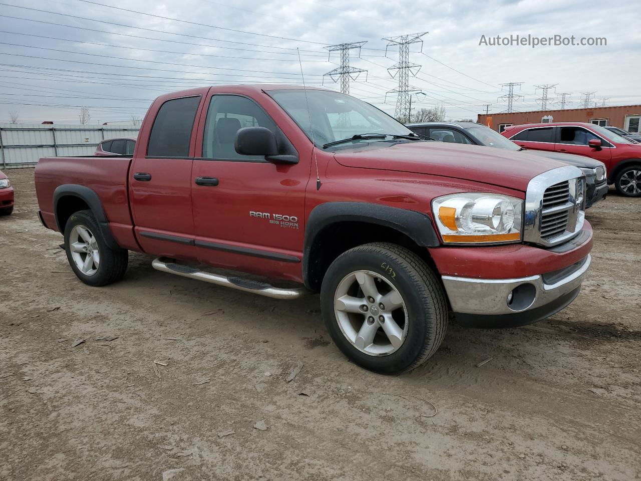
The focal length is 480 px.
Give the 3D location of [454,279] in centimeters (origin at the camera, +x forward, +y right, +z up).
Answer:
(266, 74, -22)

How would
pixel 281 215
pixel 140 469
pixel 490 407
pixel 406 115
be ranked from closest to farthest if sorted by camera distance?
1. pixel 140 469
2. pixel 490 407
3. pixel 281 215
4. pixel 406 115

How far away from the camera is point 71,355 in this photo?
353 centimetres

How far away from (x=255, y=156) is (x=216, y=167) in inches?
16.4

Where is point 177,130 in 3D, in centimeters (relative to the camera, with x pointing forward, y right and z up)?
(418, -125, 96)

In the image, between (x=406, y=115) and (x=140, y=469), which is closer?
(x=140, y=469)

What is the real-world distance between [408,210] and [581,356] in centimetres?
171

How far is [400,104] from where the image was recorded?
4506 cm

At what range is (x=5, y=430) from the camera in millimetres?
2617

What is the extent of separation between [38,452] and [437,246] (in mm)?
2339

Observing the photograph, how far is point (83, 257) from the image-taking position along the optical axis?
5.31m

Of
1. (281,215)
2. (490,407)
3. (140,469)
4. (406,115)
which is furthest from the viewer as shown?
(406,115)

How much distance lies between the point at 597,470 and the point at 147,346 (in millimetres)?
2971

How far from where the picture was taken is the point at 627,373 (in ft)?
10.1

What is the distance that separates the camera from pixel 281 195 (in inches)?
132

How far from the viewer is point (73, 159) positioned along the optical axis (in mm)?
5129

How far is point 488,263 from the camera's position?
256cm

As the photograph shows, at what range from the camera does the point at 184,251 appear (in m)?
4.16

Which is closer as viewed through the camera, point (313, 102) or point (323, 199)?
point (323, 199)

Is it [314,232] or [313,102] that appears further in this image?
[313,102]

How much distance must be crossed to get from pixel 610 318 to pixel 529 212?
2.00m

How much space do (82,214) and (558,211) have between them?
14.5 feet

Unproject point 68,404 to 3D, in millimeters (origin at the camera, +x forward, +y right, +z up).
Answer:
(2873, -1502, -976)
